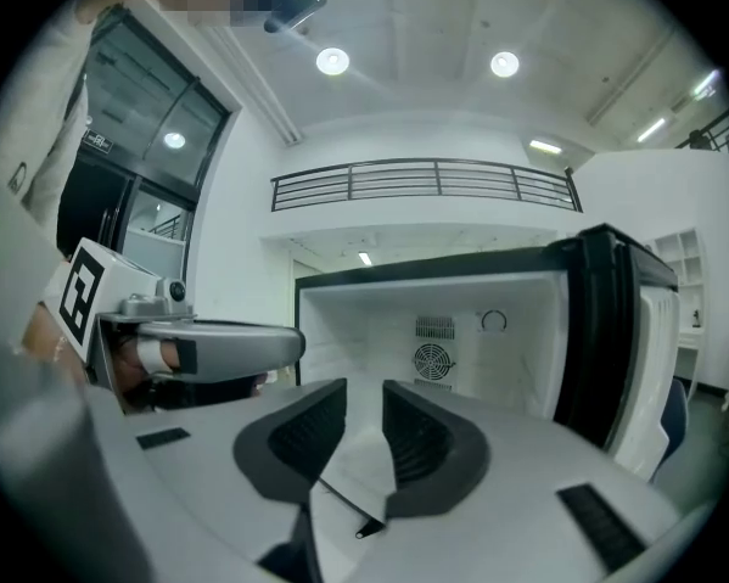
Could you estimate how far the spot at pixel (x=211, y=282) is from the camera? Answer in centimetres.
approx. 208.0 centimetres
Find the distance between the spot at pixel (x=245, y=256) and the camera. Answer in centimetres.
approx. 272.1 centimetres
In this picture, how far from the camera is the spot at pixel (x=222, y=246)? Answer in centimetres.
approx. 223.6 centimetres
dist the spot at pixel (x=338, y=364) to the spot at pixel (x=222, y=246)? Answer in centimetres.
approx. 284.3 centimetres
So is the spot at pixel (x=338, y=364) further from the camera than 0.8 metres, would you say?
nope
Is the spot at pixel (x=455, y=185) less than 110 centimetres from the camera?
nope
